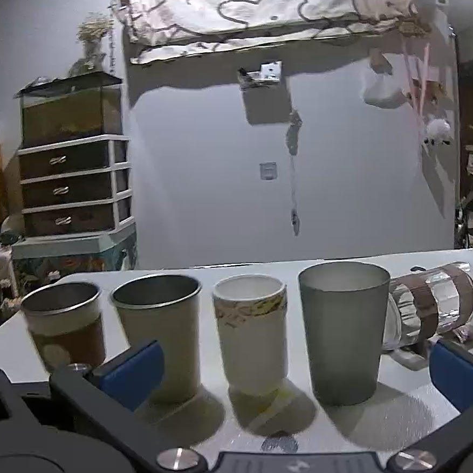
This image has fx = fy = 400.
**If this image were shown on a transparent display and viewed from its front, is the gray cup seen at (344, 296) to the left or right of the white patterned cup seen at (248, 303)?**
right

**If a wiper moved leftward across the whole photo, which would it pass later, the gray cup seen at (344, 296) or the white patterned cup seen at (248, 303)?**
the white patterned cup

